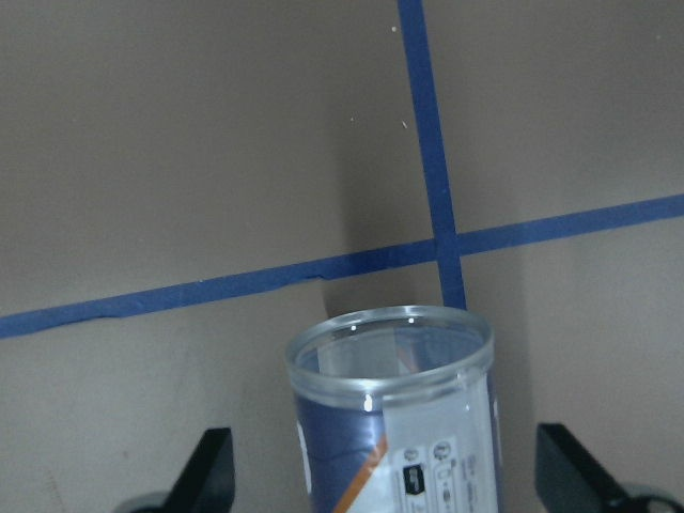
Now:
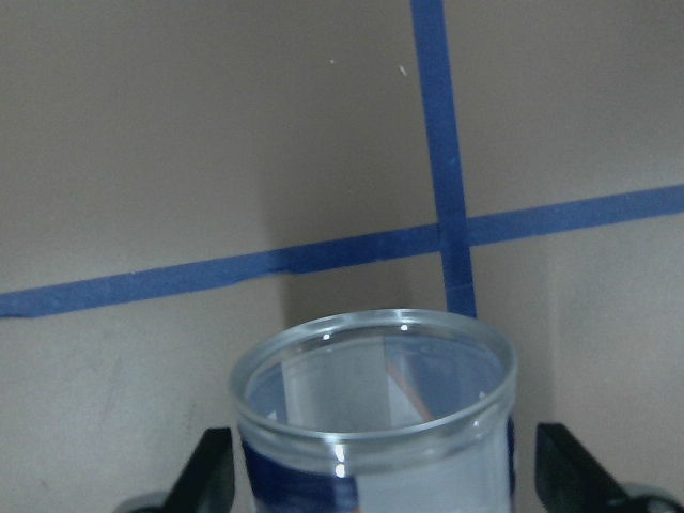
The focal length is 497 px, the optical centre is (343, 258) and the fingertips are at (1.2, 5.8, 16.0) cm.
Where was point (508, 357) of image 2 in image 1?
[487, 332]
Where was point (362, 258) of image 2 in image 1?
[377, 266]
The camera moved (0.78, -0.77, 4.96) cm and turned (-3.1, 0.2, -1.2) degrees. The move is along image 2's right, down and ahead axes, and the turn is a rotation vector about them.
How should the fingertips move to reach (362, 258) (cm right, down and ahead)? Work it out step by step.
In image 1: (377, 266)
Lens distortion: small
Without the rotation = (377, 266) rotated by (3.1, -0.2, 1.2) degrees = (375, 240)
Parallax in y = 240 − 258 = -18 px
Pixels from centre = 240 − 258 = -18 px
Depth = (focal length × move down − pixels from centre × move ahead) / parallax = (497 × (-0.77) − (-18) × 4.96) / (-18) = (-382.69 − (-89.28)) / (-18) = -293.41 / (-18) = 16.3 cm
Right of the camera = (x − centre x) × depth / focal length = (362 − 343) × 16.3 / 497 = 0.6 cm
Down from the camera = (y − centre y) × depth / focal length = (258 − 258) × 16.3 / 497 = 0.0 cm
From the fingertips = (right, down, depth) − fingertips = (0.6, 0.0, 16.3) − (1.2, 5.8, 16.0) = (-0.6, -5.8, 0.3) cm
Would the fingertips close on that exact spot? no
